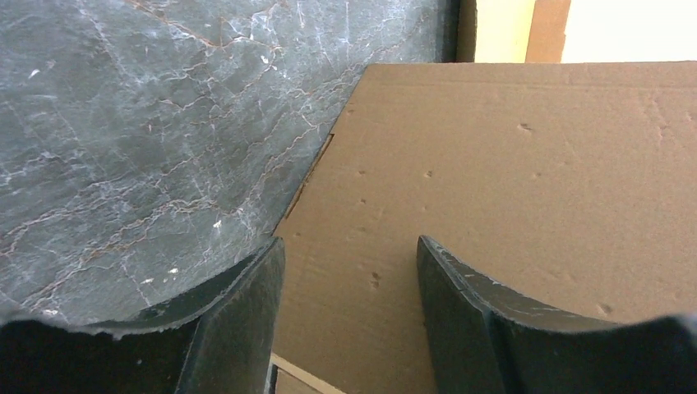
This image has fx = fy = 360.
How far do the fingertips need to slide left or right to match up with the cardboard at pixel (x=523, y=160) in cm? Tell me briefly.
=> Just about 7.9 cm to the right.
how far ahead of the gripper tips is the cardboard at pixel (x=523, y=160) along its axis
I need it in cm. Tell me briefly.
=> About 3.4 cm along the axis.
